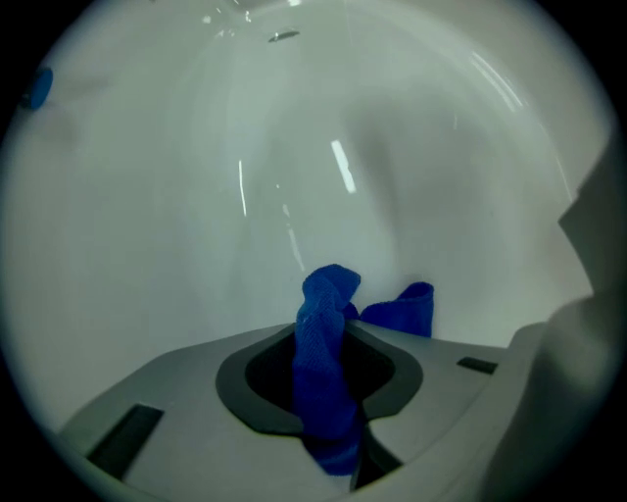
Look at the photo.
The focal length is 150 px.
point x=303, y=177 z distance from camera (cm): 10.4
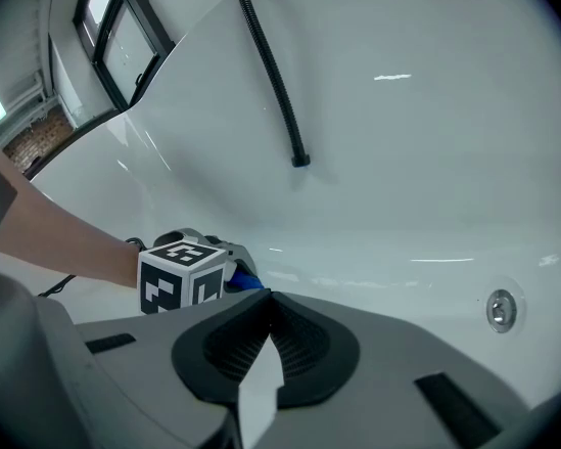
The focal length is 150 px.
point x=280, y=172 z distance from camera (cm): 22.6
